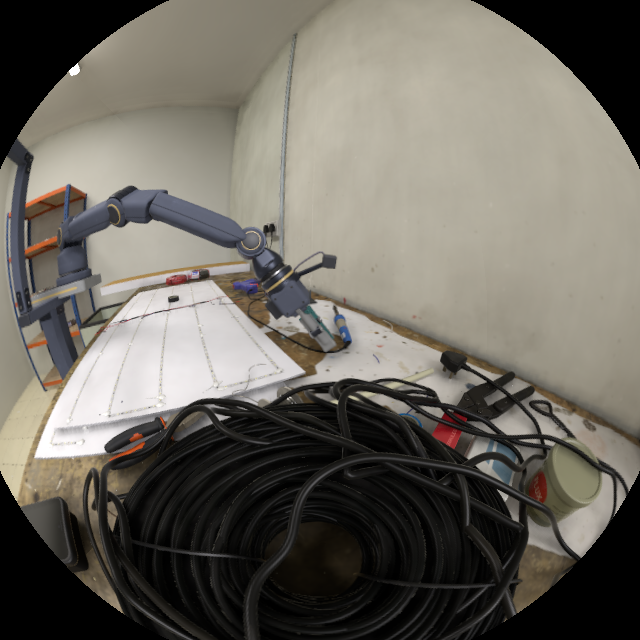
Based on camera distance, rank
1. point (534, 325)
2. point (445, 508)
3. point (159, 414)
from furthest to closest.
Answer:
point (534, 325)
point (159, 414)
point (445, 508)

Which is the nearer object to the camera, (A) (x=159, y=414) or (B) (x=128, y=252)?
(A) (x=159, y=414)

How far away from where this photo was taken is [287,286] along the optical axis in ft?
1.114

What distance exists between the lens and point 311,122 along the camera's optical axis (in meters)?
0.663

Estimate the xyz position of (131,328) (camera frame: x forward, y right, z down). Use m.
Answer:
(0.460, -0.561, 0.025)

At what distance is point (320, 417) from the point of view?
0.158 meters

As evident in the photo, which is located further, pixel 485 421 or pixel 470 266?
pixel 470 266

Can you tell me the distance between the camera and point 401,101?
0.346m

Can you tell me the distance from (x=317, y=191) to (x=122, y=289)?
1436 millimetres

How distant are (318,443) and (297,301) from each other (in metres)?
0.250

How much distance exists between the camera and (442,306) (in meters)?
0.455

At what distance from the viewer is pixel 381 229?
1.824 feet

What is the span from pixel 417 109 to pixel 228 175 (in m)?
2.170

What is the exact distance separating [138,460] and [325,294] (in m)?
0.780

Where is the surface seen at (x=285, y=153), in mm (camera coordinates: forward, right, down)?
(870, -181, -873)

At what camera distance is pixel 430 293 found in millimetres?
477

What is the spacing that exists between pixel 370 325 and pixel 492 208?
43.0 cm

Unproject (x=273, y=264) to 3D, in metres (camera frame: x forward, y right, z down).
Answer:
(0.336, -0.076, -0.091)

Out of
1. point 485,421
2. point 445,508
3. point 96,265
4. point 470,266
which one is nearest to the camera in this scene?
point 445,508

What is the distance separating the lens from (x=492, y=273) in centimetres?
33.6

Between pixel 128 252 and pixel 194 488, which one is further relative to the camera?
pixel 128 252

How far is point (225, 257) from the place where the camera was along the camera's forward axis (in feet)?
6.925

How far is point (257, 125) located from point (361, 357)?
1.825 m
